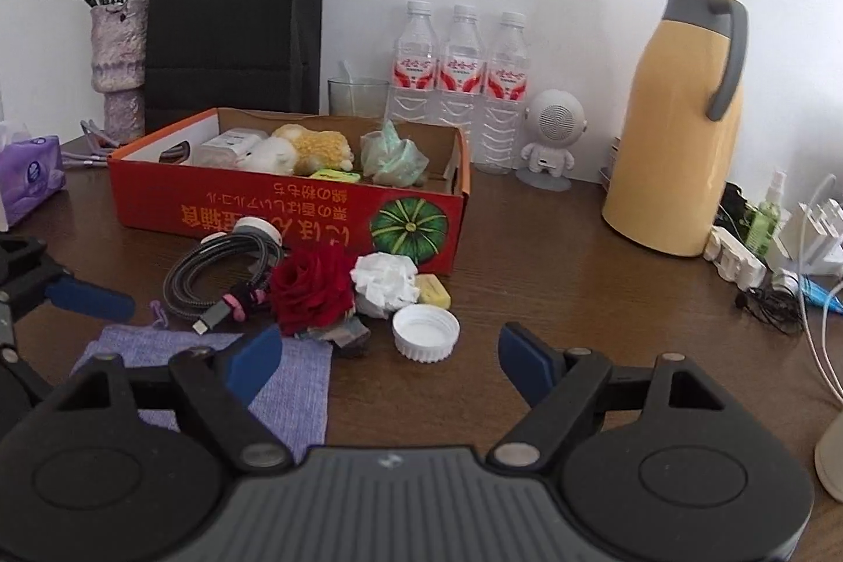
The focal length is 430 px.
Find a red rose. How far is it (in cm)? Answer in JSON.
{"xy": [311, 285], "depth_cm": 24.2}
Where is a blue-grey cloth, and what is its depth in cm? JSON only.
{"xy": [289, 403], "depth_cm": 20.5}
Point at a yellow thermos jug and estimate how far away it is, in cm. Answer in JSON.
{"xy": [685, 94], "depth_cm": 34.6}
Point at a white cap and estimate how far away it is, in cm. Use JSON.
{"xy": [511, 18], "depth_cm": 51.1}
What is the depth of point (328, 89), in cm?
58.1
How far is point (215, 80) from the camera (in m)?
0.534
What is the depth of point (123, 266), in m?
0.308
